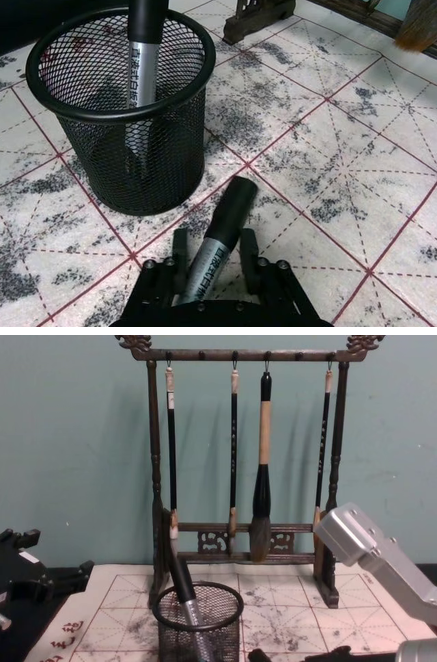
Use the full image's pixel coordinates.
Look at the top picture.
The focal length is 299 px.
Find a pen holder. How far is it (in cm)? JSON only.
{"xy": [134, 160], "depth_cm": 14.7}
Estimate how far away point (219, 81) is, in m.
0.270
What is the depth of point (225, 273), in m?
0.171
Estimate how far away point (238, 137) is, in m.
0.231
